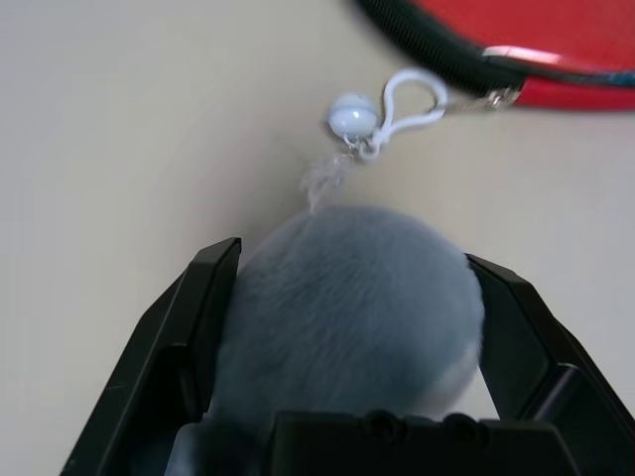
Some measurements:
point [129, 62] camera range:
15.3 cm
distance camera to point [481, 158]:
15.3 cm
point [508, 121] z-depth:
15.5 cm
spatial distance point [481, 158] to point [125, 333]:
15.1 cm
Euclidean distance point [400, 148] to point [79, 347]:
14.4 cm
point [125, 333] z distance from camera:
14.5 cm
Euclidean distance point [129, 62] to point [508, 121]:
15.1 cm
